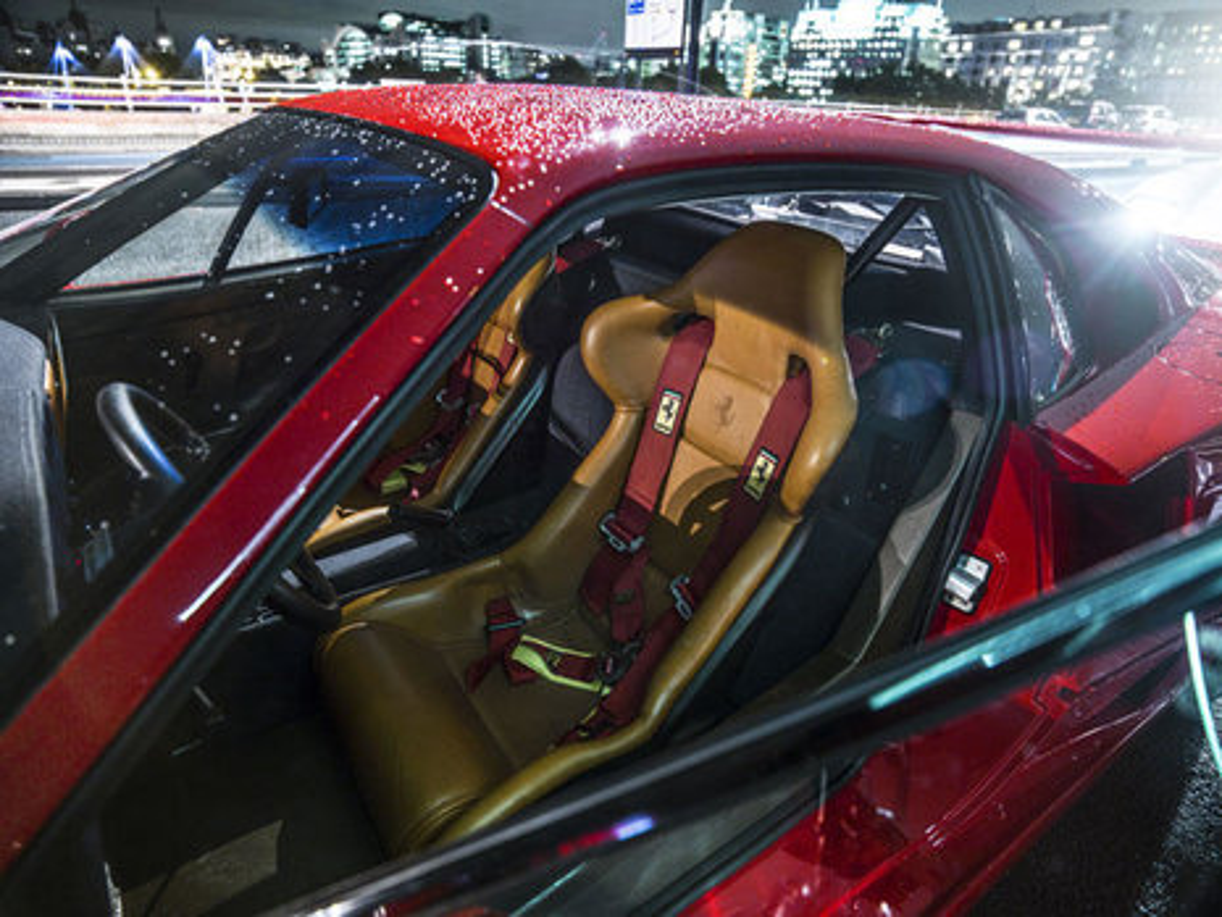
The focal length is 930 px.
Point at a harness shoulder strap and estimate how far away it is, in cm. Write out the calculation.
Position in the image: (713, 558)
Edges: (595, 737), (808, 371)
Apparent span = sqrt((808 - 595)^2 + (737 - 371)^2) = 423 px
Physical span: about 55.0 cm
Distance = focal length * physical span / apparent span = 930 * 55.0 / 423 = 120.9 cm
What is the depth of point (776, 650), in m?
1.32
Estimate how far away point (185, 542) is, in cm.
72.6
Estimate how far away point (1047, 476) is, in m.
1.19
